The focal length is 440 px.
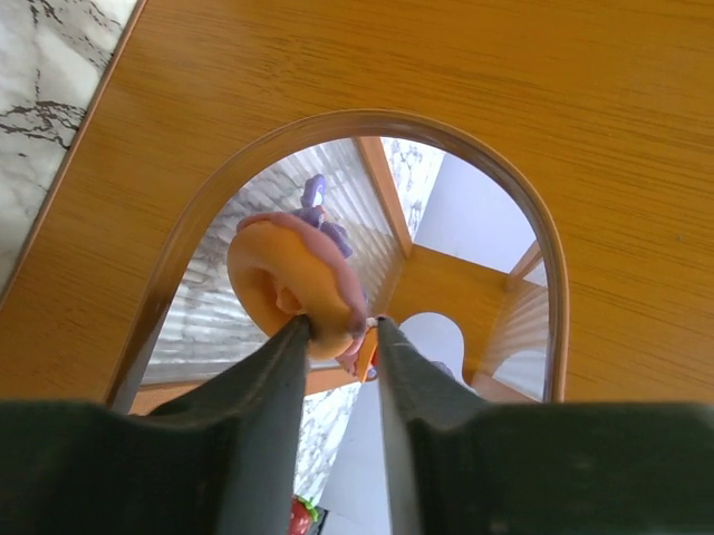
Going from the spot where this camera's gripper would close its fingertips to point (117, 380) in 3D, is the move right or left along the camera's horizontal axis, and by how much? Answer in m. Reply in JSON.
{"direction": "left", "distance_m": 0.052}

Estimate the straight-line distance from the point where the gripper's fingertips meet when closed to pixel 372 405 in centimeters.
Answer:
62.4

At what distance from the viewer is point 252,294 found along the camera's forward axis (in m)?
0.152

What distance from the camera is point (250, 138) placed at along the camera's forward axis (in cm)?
10.6

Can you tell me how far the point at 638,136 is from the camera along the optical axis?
0.288 feet

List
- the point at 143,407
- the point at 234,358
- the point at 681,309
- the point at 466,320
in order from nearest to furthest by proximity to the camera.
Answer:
the point at 681,309 < the point at 143,407 < the point at 234,358 < the point at 466,320

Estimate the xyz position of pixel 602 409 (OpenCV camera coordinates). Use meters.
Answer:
(0.019, 0.011, 0.033)

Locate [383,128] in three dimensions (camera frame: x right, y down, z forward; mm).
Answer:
(6, -34, 104)

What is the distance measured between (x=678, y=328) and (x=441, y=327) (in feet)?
1.597

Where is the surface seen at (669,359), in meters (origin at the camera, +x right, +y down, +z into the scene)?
(0.057, 0.016, 0.080)

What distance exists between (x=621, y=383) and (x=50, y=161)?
143 millimetres

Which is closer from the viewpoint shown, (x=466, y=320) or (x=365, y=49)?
(x=365, y=49)

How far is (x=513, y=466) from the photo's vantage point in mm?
31

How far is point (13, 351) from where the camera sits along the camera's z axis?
0.109 metres

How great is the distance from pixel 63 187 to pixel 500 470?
0.419 ft

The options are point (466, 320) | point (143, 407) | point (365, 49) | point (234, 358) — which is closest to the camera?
point (365, 49)

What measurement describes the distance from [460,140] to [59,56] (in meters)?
0.100

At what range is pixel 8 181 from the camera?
105 mm

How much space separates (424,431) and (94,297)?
9.8cm

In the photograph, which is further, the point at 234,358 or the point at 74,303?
the point at 234,358

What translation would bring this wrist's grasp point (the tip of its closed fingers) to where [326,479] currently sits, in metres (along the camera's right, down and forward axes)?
(-0.047, 0.307, 0.534)

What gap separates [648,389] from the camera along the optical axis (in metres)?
0.080

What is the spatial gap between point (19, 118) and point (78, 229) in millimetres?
28

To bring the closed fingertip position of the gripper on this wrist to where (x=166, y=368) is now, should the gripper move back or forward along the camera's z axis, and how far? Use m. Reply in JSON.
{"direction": "forward", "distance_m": 0.032}

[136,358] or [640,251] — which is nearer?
[640,251]

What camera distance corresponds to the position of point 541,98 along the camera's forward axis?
93mm

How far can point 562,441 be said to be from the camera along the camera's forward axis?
0.032 metres
